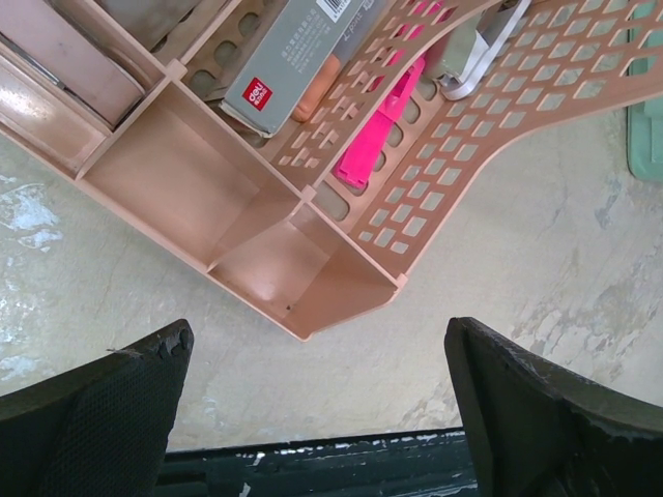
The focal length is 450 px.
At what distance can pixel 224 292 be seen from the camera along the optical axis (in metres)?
0.31

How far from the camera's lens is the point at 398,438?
407 millimetres

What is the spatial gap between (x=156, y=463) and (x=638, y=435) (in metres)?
0.12

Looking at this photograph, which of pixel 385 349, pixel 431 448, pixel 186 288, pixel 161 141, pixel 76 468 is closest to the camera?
pixel 76 468

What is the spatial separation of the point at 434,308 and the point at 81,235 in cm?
28.0

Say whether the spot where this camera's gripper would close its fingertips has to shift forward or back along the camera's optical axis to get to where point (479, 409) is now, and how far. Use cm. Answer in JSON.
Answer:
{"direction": "back", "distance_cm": 2.2}

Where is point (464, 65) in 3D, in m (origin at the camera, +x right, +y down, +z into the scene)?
(0.096, -0.131, 0.316)

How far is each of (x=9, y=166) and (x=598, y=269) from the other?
55.3 centimetres

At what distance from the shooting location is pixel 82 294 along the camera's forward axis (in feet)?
0.88

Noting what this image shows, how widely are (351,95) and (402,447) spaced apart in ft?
1.04

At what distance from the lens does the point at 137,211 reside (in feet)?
0.79

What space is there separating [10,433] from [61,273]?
0.709ft

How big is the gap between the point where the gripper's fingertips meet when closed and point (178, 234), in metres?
0.14

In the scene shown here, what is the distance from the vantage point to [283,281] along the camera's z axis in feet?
1.05

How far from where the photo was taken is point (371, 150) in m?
0.32

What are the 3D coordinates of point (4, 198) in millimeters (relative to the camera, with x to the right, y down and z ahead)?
(-173, -27, 241)

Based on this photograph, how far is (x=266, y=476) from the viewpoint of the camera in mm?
347

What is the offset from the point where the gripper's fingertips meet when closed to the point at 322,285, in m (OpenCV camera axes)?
(-0.005, 0.000, 0.171)

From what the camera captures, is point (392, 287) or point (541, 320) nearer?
point (392, 287)

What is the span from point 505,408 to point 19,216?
258mm

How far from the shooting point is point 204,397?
0.31 m

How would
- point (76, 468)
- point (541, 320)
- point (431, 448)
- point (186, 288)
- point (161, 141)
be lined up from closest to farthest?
point (76, 468)
point (161, 141)
point (186, 288)
point (431, 448)
point (541, 320)

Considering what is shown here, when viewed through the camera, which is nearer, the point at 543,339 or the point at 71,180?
the point at 71,180

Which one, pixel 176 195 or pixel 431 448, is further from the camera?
pixel 431 448

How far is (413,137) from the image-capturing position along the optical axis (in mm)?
344

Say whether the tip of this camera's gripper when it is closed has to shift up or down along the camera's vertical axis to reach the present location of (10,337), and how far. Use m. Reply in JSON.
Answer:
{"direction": "down", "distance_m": 0.023}

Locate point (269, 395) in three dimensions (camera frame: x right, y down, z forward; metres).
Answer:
(-0.046, 0.111, 0.338)
